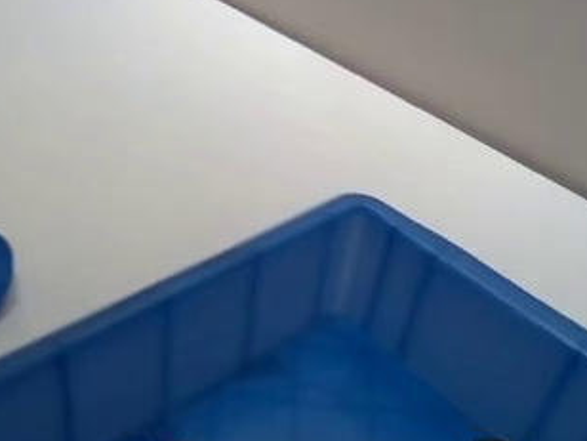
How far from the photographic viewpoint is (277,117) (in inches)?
21.33

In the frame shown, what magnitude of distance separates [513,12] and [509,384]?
0.293m

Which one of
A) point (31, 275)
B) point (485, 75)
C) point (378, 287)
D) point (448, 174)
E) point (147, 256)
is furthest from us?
point (485, 75)

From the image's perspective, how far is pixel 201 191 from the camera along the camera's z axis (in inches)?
18.03

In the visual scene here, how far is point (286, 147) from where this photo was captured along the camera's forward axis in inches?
20.14

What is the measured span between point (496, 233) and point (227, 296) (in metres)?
0.223

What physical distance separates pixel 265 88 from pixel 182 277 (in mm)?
313

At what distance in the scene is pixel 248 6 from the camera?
0.695m

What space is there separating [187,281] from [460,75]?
34.6 cm

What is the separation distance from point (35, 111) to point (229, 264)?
0.882 ft

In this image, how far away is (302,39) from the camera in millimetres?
653

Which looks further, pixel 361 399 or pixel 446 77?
pixel 446 77

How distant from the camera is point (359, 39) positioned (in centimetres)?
61.5

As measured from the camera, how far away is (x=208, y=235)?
1.393ft

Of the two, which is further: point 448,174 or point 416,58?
point 416,58

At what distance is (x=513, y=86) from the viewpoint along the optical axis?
534 mm

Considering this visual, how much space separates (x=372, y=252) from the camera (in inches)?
13.76

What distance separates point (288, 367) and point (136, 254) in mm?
113

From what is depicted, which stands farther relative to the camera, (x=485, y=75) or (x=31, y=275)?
(x=485, y=75)

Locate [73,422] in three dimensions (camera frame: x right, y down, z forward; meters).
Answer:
(-0.081, 0.074, 0.270)

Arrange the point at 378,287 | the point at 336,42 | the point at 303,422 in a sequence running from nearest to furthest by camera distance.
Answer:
the point at 303,422
the point at 378,287
the point at 336,42

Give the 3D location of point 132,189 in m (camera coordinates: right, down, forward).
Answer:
(-0.096, -0.018, 0.450)

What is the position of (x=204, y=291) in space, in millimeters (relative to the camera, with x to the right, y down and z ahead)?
(-35, 28, 292)
